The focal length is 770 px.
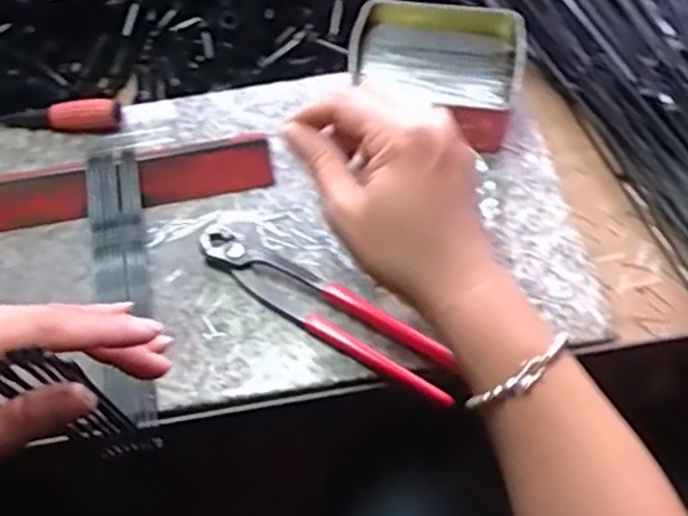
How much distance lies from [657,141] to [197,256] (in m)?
0.358

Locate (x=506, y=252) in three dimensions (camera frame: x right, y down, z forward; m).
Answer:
(0.113, -0.004, 0.545)

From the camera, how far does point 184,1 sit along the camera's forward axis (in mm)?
646

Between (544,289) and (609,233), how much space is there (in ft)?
0.281

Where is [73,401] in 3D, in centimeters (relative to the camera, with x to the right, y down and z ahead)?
(-10.9, 5.8, 30.5)

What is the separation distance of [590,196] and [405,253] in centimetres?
30.4

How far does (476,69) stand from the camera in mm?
619

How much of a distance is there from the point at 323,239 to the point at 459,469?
0.208 m

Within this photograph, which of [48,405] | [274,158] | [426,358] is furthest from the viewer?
[274,158]

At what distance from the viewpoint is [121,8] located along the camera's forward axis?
63.9cm

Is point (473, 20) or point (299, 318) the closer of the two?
point (299, 318)

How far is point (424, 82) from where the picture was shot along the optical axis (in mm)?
624

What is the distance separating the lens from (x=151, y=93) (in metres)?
0.623

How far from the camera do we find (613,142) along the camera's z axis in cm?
61.7

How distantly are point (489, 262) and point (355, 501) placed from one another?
1.186ft

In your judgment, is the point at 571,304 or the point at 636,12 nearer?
the point at 571,304

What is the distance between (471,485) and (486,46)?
1.116ft

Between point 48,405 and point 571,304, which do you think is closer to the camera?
point 48,405

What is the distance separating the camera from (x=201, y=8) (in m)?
0.648

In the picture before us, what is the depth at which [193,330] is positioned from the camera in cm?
51.5

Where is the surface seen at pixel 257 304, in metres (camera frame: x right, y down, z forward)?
(-0.060, 0.032, 0.528)

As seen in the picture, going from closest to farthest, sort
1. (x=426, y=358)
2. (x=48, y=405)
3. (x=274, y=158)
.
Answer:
(x=48, y=405)
(x=426, y=358)
(x=274, y=158)

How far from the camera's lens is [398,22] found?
607 millimetres
